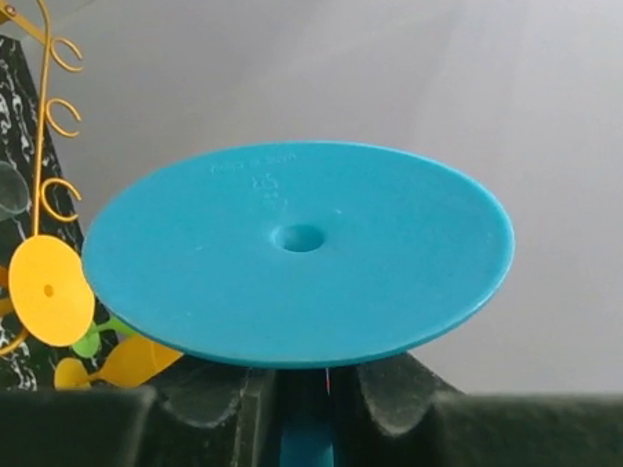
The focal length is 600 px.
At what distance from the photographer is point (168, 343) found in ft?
0.292

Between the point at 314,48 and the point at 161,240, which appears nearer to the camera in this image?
the point at 161,240

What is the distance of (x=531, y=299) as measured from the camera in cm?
84.4

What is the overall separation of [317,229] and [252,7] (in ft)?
2.899

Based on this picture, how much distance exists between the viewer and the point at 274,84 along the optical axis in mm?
919

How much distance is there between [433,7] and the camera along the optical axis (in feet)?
2.782

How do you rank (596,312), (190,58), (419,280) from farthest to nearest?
1. (190,58)
2. (596,312)
3. (419,280)

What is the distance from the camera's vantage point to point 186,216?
0.118m

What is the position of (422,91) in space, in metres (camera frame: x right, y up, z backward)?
(0.162, 0.207, -0.860)

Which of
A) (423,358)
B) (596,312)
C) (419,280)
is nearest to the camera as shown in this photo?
(419,280)

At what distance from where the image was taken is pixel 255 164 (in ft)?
0.439

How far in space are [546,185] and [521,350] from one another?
9.37 inches

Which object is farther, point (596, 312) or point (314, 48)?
point (314, 48)

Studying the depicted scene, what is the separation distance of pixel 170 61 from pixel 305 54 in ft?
0.752

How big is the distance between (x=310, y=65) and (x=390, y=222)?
827 millimetres

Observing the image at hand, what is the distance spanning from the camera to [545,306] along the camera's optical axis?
0.840 meters

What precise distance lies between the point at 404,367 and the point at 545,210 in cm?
80.6

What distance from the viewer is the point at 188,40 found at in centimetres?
95.2

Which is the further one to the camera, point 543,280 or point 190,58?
point 190,58

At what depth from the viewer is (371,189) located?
124 millimetres

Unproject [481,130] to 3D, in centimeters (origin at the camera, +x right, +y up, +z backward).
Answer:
(24.3, 14.8, -84.4)

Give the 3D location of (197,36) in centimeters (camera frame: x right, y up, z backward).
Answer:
(-18.2, 31.7, -94.8)

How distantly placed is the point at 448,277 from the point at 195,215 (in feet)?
0.167
